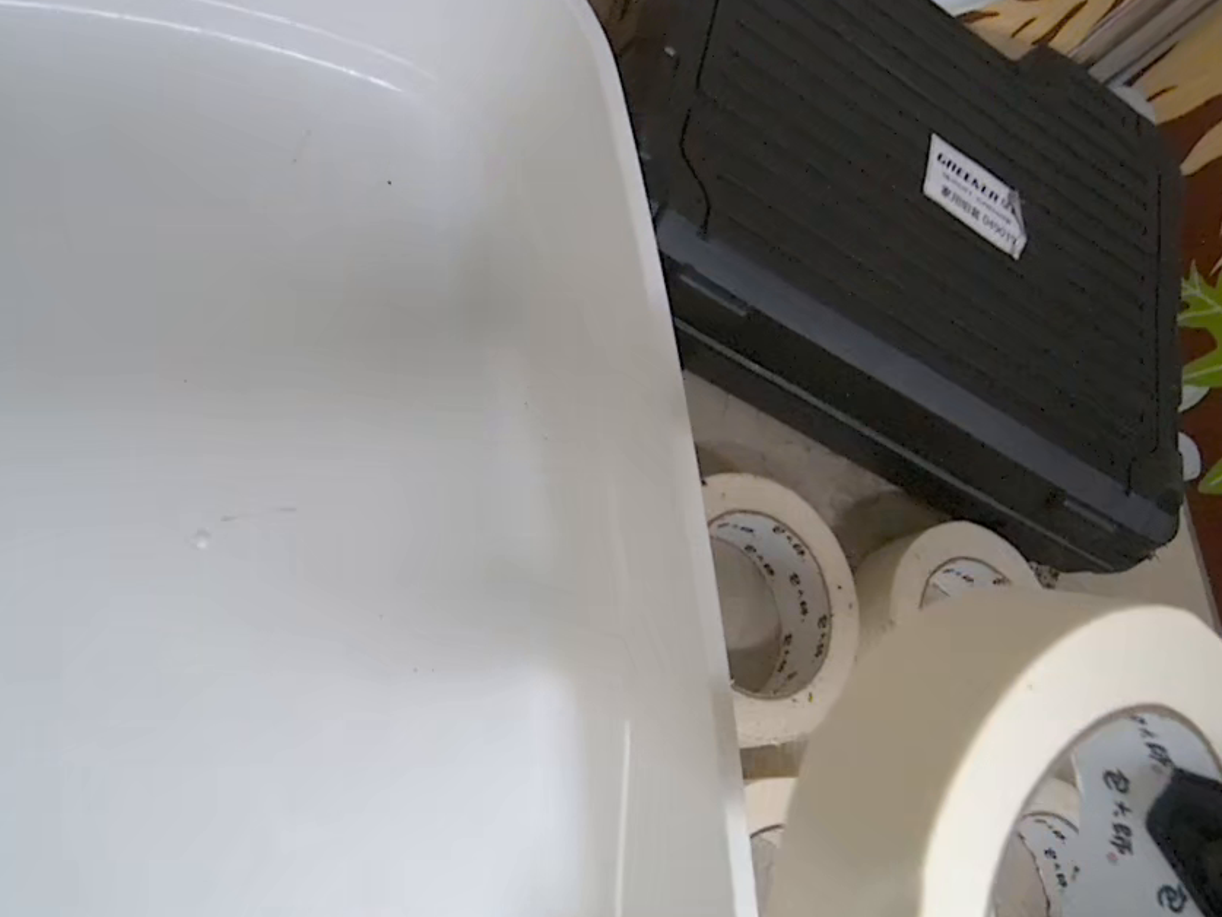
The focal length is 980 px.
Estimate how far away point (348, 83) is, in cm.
44.4
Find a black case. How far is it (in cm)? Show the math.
Location: (971, 364)
Opposite edges: (618, 7), (1176, 448)
Apparent size = sqrt((1176 - 618)^2 + (448 - 7)^2) = 711 px
Real size ≈ 36.3 cm
Distance from the camera = focal length * real size / apparent size = 980 * 36.3 / 711 = 50.0 cm
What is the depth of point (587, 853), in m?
0.397
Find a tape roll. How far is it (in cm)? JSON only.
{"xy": [990, 687], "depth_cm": 17.7}
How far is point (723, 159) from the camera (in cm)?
43.6
